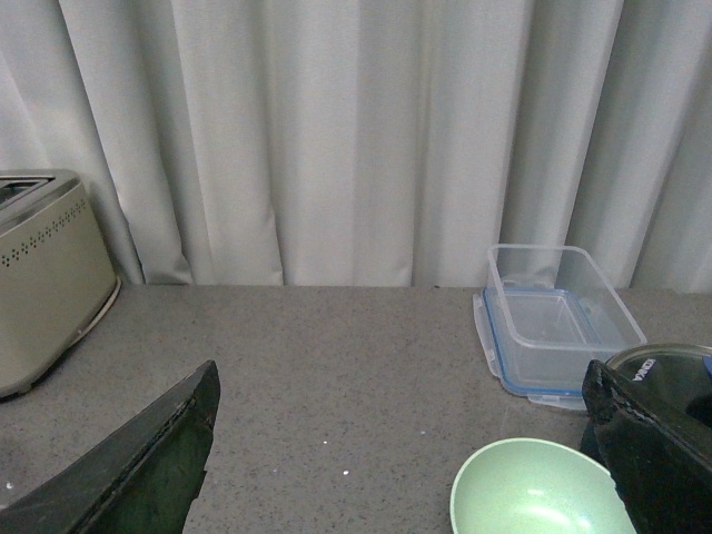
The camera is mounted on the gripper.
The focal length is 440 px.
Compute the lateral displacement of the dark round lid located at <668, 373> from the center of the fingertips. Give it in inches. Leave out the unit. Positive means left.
-10.0
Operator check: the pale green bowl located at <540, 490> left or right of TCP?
right
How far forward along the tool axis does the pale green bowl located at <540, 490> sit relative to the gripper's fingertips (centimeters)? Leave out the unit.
14.2
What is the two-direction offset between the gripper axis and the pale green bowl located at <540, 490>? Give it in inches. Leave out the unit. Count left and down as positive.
(-5.5, 10.1)
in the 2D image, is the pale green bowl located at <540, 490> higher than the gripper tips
no
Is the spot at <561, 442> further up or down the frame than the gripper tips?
down
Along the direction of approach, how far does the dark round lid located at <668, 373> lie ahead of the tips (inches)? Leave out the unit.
8.0
